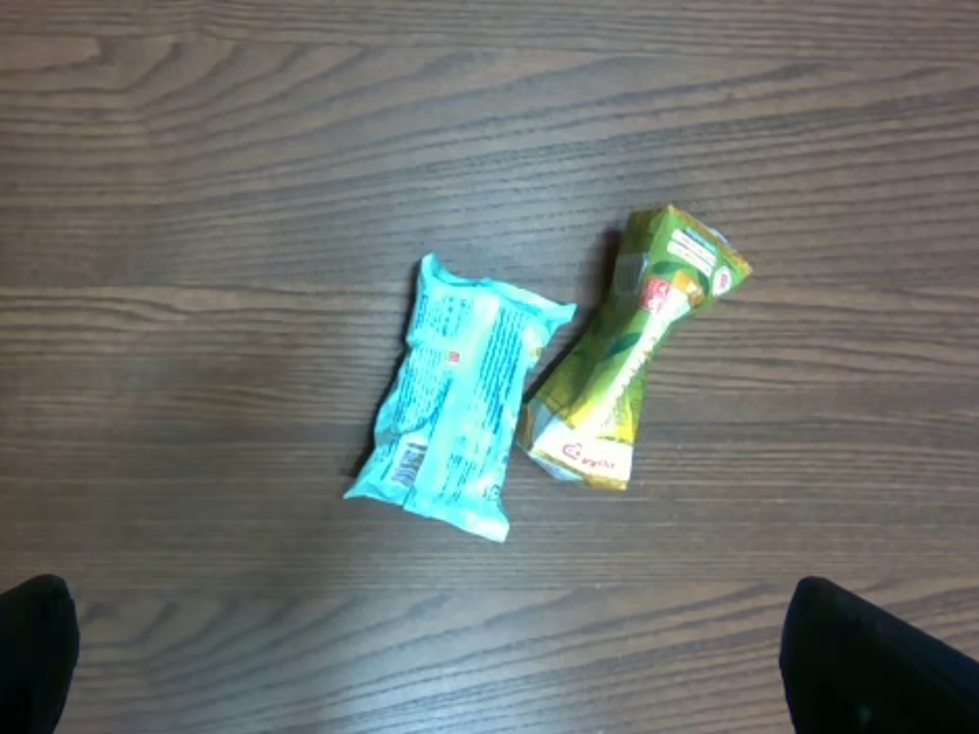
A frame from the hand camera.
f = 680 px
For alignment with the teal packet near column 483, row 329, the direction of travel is right.
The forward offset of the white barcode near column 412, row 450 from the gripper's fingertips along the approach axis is 21 cm.
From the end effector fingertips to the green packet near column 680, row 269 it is 24 cm.
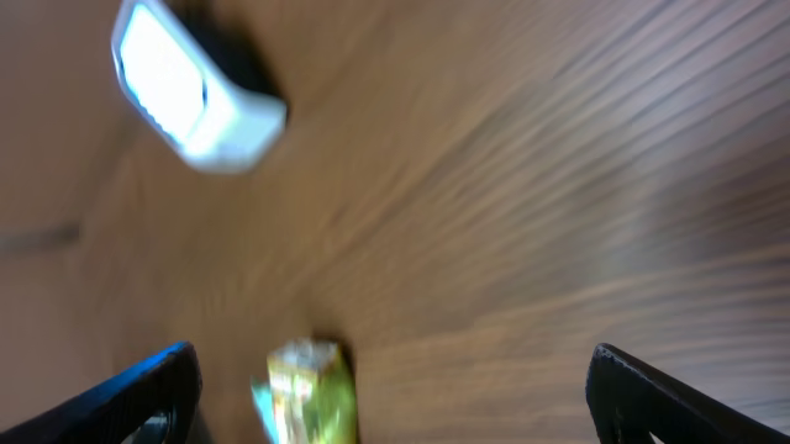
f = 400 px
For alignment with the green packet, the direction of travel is left.
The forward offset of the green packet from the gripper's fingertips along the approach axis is 16 cm.
